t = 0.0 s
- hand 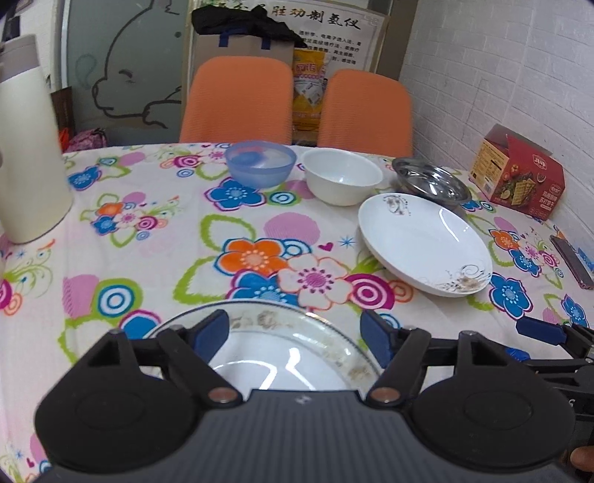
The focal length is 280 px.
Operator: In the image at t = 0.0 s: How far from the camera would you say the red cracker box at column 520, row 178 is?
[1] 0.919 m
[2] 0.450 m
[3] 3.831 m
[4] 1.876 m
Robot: [2]
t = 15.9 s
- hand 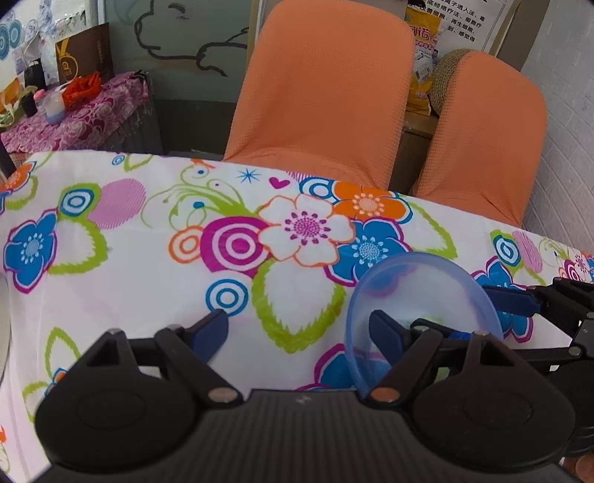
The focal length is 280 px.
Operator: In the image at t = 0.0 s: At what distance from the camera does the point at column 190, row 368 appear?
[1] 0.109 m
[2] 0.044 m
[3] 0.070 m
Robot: [3]
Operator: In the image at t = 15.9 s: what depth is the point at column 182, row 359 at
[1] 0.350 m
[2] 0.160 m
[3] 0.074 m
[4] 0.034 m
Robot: [3]
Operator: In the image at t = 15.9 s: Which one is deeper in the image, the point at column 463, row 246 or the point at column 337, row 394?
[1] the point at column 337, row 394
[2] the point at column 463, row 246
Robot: [2]
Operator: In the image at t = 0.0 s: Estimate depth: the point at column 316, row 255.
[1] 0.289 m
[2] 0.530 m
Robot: [1]
